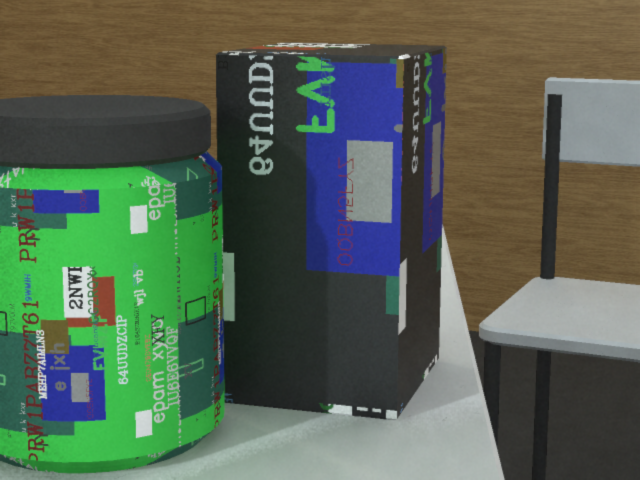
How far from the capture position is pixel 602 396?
3.181 meters

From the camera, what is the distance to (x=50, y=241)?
0.363 metres

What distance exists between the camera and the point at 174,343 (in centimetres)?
38.3

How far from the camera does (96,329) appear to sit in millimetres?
370

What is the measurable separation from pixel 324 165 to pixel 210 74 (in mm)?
3601

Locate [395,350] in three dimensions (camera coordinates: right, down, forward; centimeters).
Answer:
(2.6, 3.8, 42.6)

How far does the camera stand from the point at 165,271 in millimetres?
376

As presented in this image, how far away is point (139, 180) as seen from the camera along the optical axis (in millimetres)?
367

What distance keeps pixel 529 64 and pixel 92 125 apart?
3.293 m

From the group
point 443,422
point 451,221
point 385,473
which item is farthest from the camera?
point 451,221

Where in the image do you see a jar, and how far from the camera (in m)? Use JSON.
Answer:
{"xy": [108, 281], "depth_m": 0.367}

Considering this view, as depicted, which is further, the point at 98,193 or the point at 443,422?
the point at 443,422

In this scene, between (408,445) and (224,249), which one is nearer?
(408,445)

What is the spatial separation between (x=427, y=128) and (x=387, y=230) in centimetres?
5.1

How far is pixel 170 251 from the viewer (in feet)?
1.234

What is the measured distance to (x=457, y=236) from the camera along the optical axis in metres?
3.736

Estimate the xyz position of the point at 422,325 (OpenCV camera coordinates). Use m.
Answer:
(0.038, 0.032, 0.463)

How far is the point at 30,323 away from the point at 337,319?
0.359 ft
